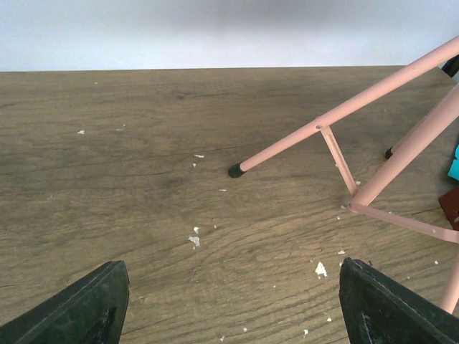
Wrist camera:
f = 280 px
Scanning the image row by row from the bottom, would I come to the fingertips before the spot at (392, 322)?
no
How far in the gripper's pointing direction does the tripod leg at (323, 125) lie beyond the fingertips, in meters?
0.236 meters
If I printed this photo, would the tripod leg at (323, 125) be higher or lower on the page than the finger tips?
higher
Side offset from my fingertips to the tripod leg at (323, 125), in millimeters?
101 millimeters right
